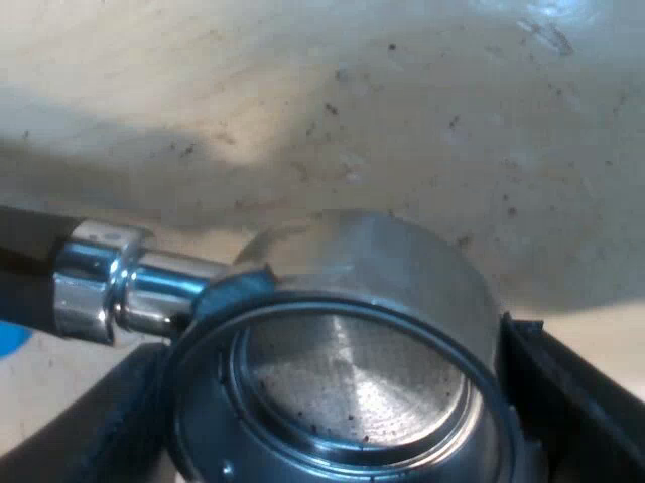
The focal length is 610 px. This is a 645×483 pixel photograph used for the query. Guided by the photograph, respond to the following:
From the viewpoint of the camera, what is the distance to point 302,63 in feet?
0.419

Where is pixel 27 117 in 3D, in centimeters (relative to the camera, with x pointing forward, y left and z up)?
(15.6, 7.6, 3.4)

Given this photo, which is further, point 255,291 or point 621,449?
point 255,291

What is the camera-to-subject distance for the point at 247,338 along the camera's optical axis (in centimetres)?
12.1

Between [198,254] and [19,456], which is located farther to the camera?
[198,254]

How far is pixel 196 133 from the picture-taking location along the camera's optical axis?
0.144 meters

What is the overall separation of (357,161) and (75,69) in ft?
0.231

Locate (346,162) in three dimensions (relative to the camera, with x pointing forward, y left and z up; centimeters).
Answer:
(13.6, -0.3, 2.0)

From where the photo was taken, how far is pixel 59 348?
19.6 centimetres

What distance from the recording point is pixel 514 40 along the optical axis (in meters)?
0.114

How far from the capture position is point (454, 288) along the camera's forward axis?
10.6 centimetres

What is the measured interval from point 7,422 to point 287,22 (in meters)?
0.182

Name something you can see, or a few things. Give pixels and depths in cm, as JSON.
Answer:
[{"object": "basket", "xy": [353, 382], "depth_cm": 12.4}]

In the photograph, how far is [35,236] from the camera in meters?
0.128

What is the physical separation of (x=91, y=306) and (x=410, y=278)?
0.212ft

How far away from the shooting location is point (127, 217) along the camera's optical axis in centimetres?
16.2

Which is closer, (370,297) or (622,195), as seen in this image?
(370,297)

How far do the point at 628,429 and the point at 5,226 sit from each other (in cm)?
12.1
